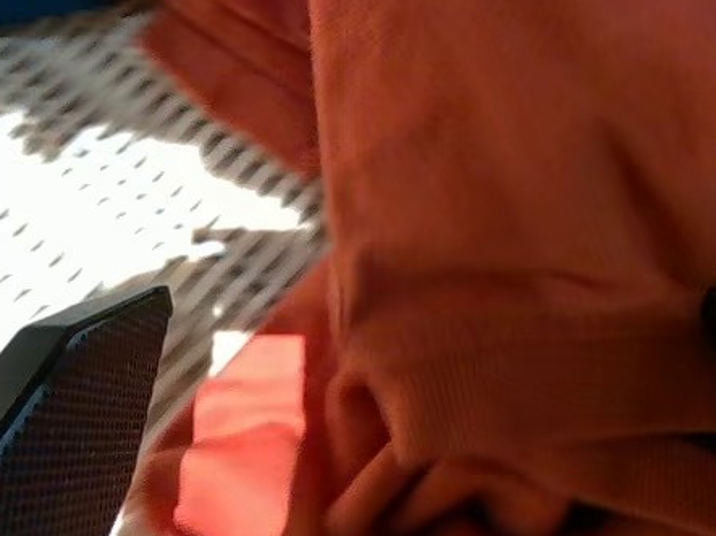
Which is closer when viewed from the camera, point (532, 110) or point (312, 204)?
point (532, 110)

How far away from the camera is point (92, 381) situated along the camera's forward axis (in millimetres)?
85

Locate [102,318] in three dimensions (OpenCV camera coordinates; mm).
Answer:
(-36, 7, 89)

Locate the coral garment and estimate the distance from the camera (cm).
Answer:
[535, 146], 9.3 cm

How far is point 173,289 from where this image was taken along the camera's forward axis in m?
0.126

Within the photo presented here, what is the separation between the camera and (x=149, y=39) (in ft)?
0.447

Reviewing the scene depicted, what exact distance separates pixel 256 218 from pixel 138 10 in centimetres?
5.5

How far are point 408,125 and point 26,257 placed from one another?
8.2cm

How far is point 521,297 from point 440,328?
13mm

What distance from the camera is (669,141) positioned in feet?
0.299

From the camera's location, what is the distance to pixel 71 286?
0.126 meters

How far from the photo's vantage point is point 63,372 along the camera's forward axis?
0.256ft

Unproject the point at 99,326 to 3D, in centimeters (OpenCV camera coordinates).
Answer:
(-3.5, 0.8, 8.7)

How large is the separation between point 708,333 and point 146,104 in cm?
11.6

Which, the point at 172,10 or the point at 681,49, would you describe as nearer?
the point at 681,49

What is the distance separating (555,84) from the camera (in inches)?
3.62

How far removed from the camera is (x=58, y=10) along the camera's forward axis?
0.460ft
